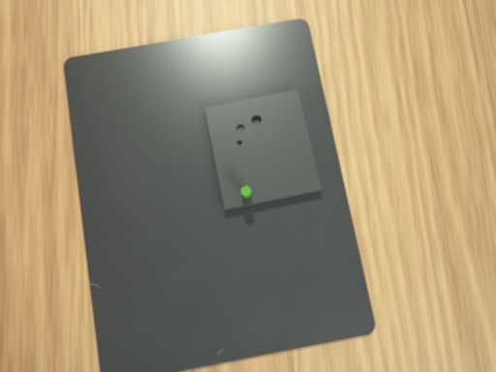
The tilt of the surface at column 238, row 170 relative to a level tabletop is 0°.
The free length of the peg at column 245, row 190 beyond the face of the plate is 2 cm.
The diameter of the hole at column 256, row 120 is 1 cm.
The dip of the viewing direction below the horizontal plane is 82°.
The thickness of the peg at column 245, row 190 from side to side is 1 cm.
